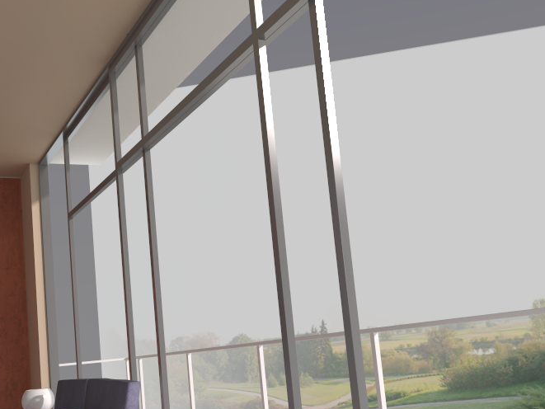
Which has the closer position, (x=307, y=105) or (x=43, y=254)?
(x=43, y=254)

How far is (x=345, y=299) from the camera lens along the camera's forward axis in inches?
106

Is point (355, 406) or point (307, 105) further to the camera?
point (307, 105)

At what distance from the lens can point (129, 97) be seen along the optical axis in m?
6.04

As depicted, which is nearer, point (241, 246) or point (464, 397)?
point (464, 397)

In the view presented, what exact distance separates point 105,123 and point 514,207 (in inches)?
737

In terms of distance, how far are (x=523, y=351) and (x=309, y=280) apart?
22.9ft

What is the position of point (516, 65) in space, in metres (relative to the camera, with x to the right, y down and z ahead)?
(7.82, -4.44, 23.69)

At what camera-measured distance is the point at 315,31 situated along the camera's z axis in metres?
2.90

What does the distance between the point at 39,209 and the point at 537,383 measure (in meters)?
18.5

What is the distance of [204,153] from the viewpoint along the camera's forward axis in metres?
25.4

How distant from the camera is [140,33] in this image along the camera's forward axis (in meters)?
4.72

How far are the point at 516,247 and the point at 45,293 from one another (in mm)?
18270

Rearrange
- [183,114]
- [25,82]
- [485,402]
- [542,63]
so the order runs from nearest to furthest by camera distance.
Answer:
1. [183,114]
2. [25,82]
3. [485,402]
4. [542,63]

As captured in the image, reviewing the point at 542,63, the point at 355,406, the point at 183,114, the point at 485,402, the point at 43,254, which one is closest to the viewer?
the point at 355,406

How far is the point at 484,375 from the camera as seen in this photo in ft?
72.9

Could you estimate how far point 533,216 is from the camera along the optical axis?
2276 centimetres

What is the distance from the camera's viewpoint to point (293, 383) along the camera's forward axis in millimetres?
2970

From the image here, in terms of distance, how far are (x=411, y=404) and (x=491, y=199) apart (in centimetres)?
691

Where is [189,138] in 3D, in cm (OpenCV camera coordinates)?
(-289, -226, 2557)

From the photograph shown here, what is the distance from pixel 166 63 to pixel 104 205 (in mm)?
21051

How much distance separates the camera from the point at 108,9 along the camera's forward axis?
14.8 feet

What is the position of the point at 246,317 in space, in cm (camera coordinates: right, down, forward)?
(-87, 373, 2407)
